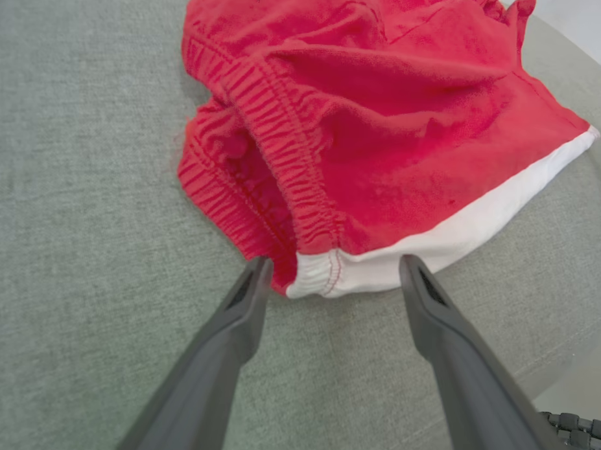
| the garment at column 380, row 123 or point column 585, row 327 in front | the garment at column 380, row 123 |
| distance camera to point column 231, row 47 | 12.3 cm |
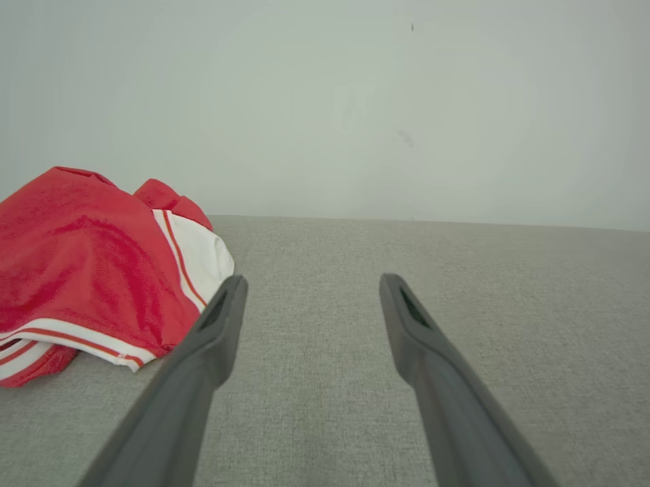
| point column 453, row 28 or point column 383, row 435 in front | point column 383, row 435 |
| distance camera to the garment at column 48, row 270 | 22.6 cm |
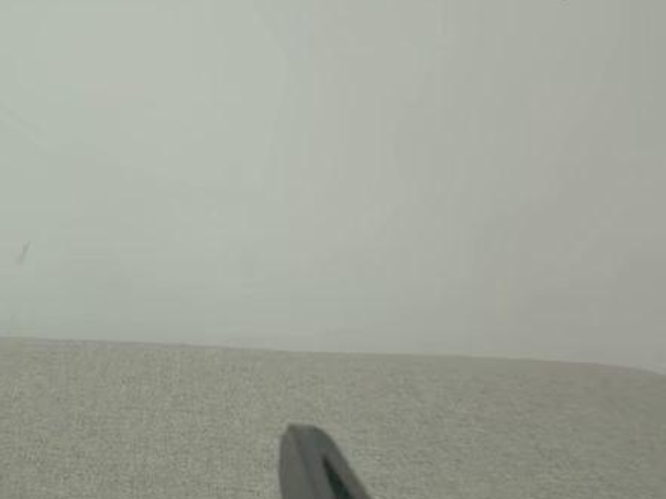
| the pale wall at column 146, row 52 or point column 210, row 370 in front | point column 210, row 370 |
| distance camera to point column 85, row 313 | 57.5 cm |
